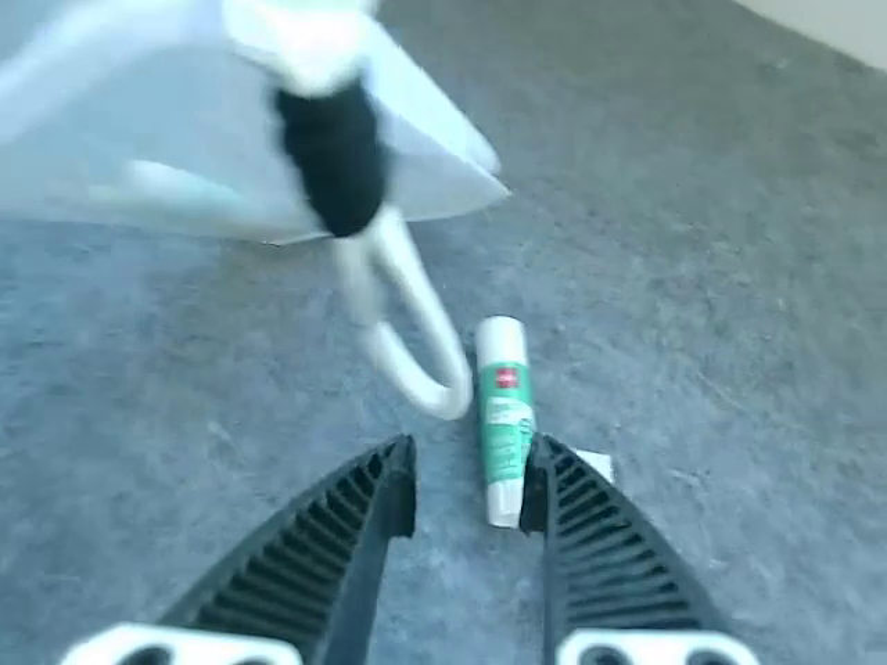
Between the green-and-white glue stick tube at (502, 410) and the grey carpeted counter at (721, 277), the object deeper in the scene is the grey carpeted counter.
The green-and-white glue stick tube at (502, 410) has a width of 2.1 centimetres.
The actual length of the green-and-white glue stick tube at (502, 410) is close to 8.4 centimetres.
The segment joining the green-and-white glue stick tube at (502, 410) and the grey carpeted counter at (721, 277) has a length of 12.4 centimetres.
